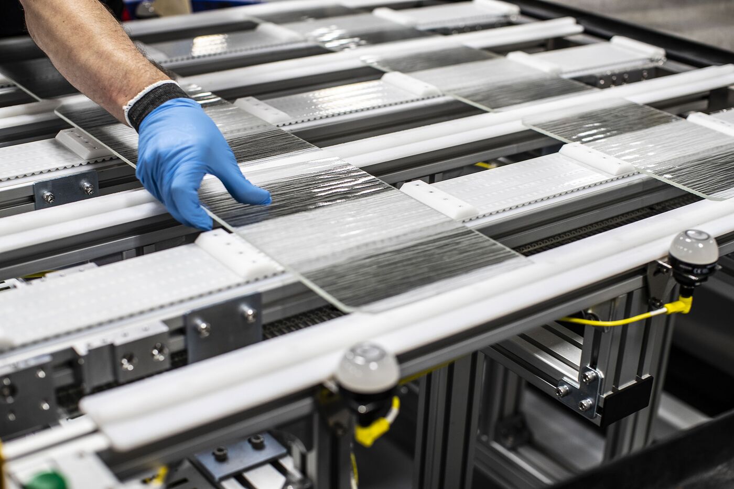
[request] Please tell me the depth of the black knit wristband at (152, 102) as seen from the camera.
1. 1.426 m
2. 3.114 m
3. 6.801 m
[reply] 1
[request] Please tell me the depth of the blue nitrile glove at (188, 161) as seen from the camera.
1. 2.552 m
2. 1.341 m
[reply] 2
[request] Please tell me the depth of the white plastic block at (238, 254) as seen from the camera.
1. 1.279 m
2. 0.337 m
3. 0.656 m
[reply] 1
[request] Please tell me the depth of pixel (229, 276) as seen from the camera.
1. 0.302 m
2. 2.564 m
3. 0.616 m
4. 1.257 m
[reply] 4
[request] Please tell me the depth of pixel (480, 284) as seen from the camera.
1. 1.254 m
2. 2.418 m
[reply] 1
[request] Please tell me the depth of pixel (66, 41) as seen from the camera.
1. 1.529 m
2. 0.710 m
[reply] 1
